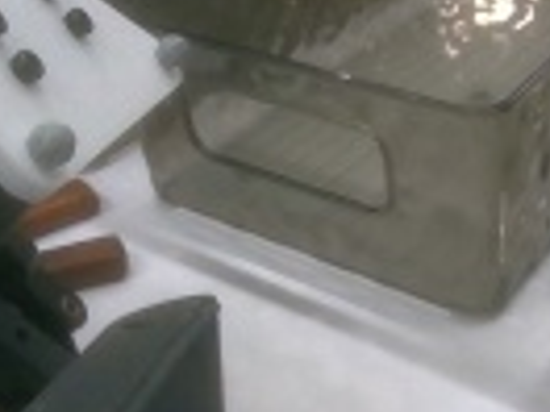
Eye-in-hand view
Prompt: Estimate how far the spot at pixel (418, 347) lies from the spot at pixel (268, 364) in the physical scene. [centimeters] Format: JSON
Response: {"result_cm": 4.7}

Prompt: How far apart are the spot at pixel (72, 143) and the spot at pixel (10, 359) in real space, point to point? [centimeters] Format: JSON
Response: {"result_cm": 7.1}

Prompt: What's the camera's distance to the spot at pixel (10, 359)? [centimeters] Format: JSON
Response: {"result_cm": 19.4}

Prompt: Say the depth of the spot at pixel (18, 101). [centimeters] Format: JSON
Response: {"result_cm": 13.8}

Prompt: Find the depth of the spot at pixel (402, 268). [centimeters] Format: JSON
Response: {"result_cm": 29.1}

